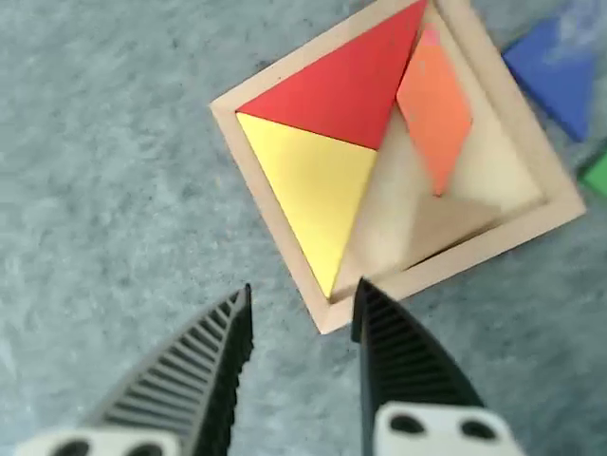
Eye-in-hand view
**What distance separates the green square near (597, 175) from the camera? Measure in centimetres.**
16.5

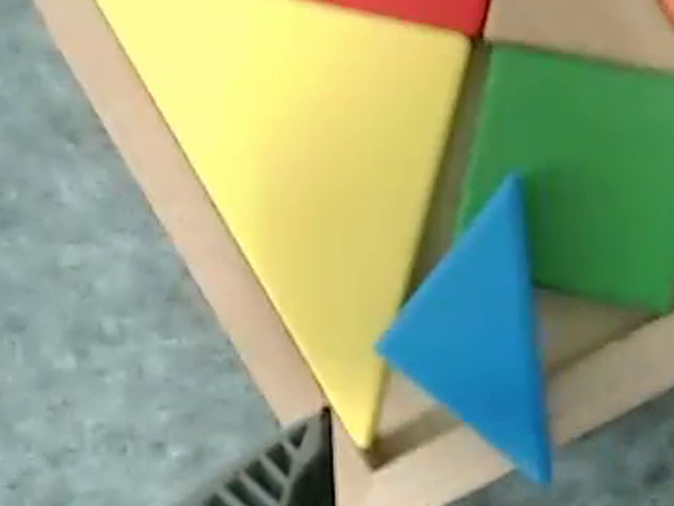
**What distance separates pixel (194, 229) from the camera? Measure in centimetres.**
14.3

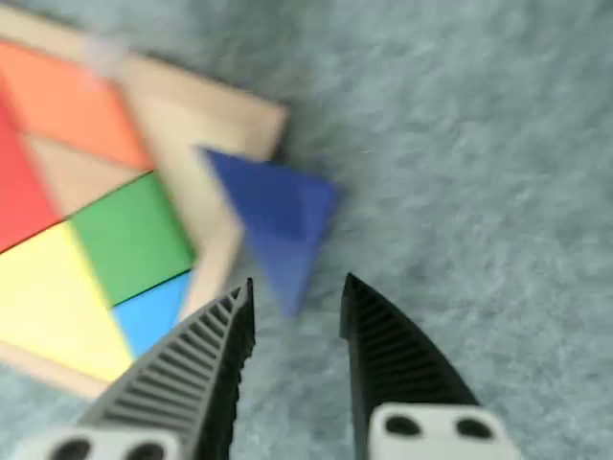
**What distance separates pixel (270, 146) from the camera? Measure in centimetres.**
15.3

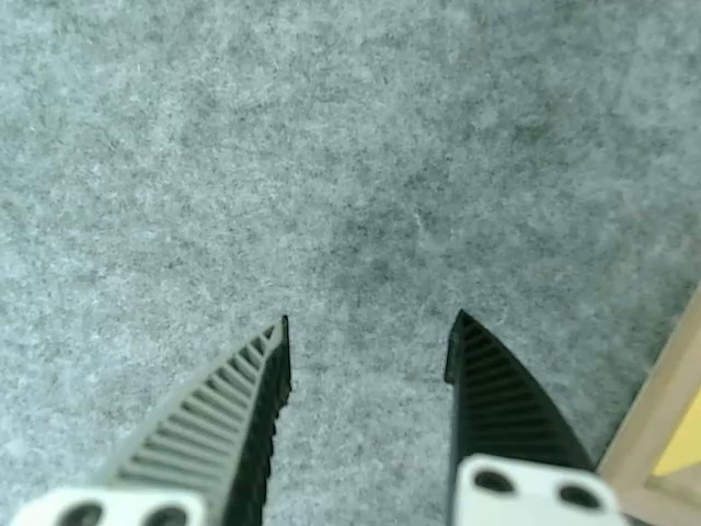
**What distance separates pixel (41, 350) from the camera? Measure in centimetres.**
15.1

